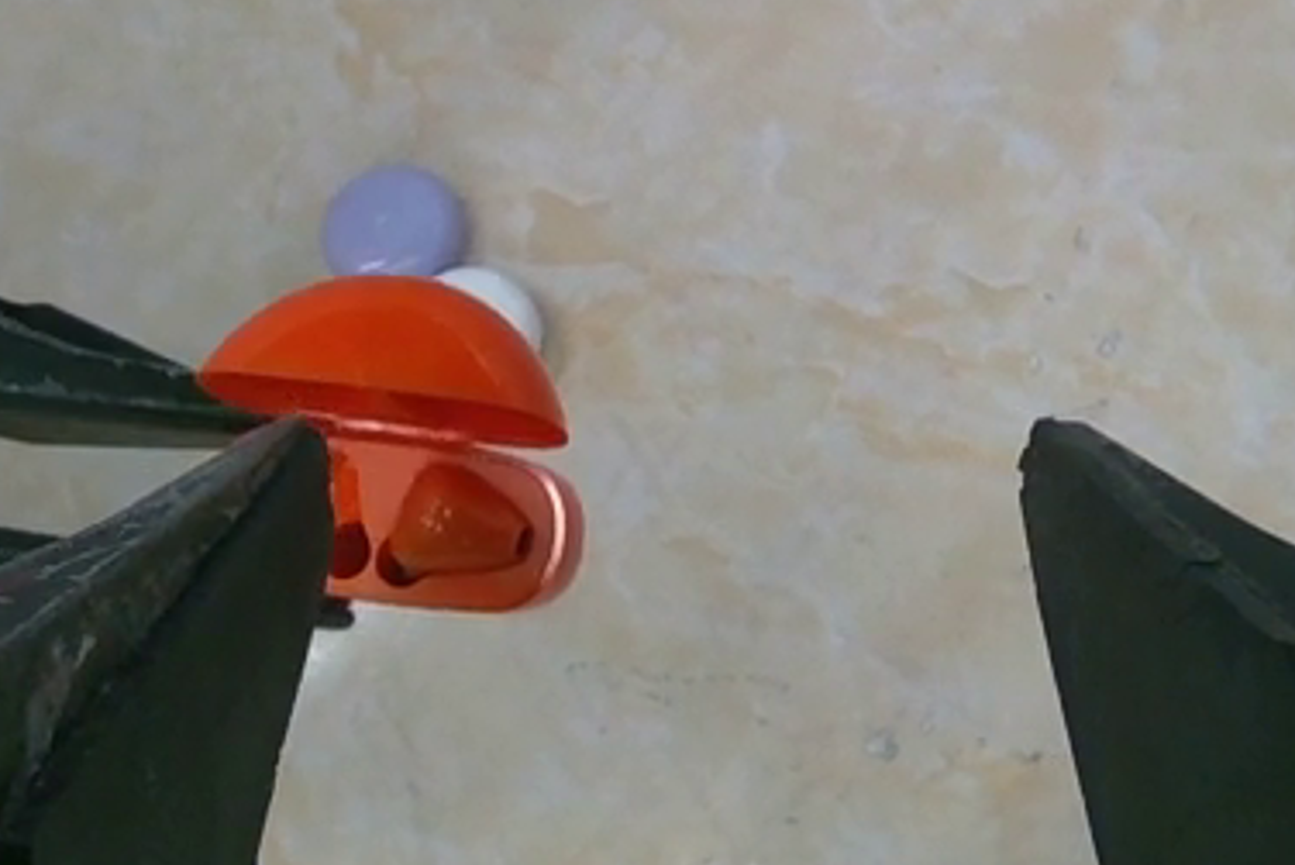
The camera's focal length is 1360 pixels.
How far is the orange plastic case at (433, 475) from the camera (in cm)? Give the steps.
Physical size ~ 4.7 cm
Edge pixels: (317, 284), (514, 608)
Size in the image = sqrt((514 - 317)**2 + (608 - 284)**2) = 379 px
Distance from the camera = focal length * physical size / size in the image = 1360 * 4.7 / 379 = 16.9 cm
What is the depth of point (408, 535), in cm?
16.8
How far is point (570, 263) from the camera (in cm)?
47.4
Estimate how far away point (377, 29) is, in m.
0.53
